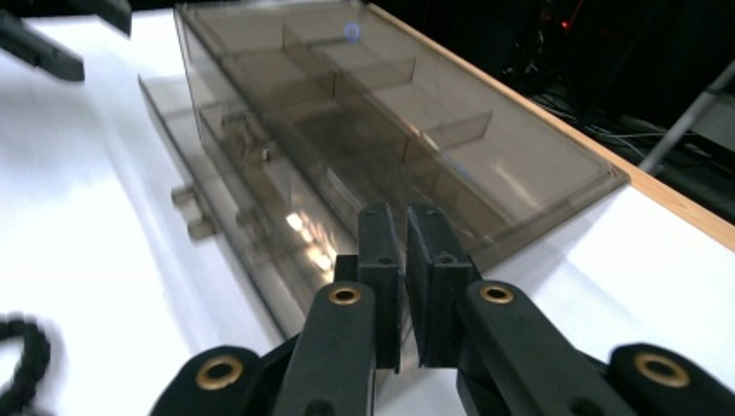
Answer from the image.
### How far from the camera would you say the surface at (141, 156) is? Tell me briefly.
The camera is 28.3 centimetres from the surface at (141, 156).

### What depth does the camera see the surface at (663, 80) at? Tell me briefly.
Somewhere near 167.8 centimetres.

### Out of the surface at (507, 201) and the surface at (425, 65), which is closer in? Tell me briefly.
The surface at (507, 201).

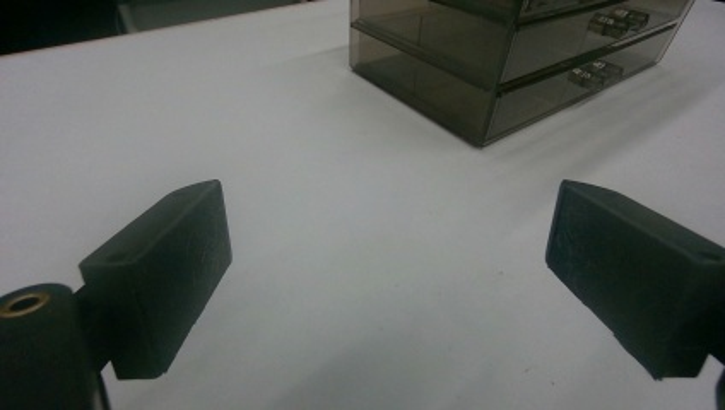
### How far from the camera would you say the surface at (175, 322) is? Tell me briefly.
The camera is 7.0 centimetres from the surface at (175, 322).

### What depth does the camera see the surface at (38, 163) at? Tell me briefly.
Somewhere near 19.1 centimetres.

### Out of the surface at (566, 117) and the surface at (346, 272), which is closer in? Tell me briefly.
The surface at (346, 272).

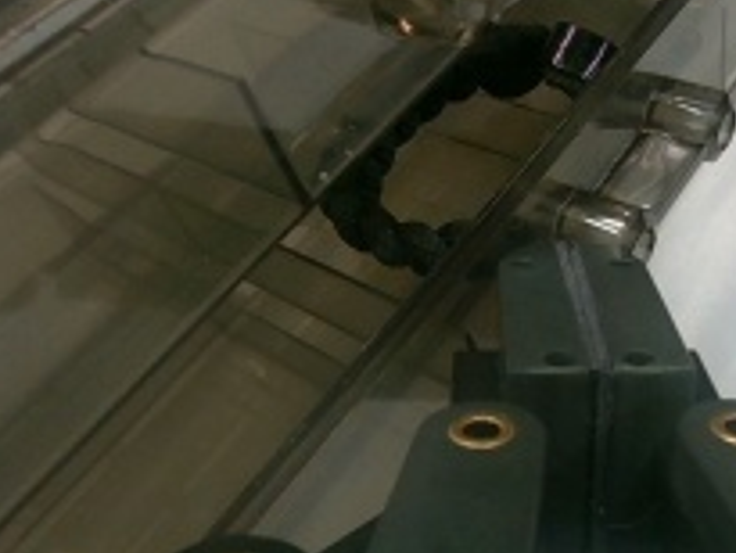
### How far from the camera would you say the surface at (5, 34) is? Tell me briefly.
The camera is 7.0 centimetres from the surface at (5, 34).

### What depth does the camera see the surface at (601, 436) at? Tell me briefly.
Somewhere near 7.4 centimetres.

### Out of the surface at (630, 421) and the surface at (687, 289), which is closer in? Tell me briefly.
The surface at (630, 421).

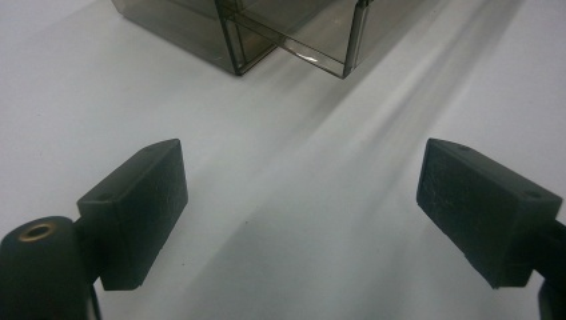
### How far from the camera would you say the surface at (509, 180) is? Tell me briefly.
The camera is 6.3 centimetres from the surface at (509, 180).

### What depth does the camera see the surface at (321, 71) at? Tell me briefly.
Somewhere near 16.6 centimetres.

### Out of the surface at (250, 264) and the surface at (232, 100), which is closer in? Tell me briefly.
The surface at (250, 264).

